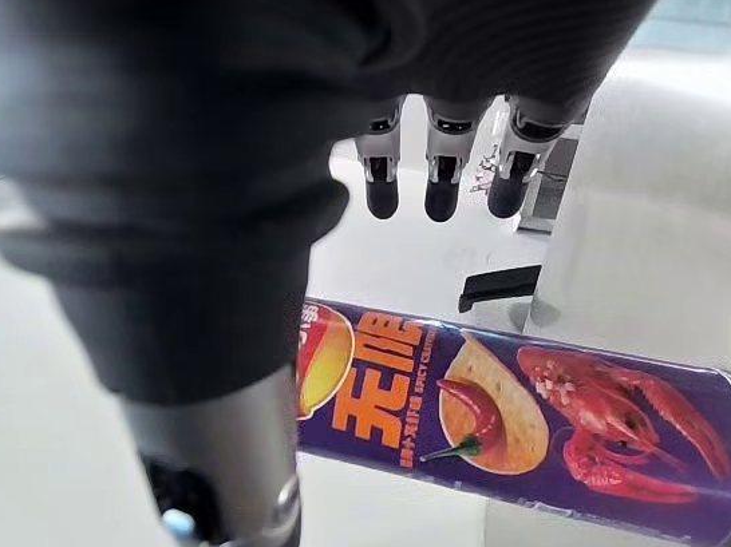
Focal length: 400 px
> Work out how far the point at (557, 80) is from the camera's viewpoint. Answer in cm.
around 7.9 cm
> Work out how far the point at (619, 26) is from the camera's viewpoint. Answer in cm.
around 6.6 cm
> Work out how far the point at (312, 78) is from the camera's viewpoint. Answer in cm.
around 5.1 cm
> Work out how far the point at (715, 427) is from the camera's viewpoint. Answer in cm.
around 12.8 cm
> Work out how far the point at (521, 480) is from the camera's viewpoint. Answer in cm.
around 13.3 cm
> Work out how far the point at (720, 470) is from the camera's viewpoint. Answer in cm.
around 12.3 cm
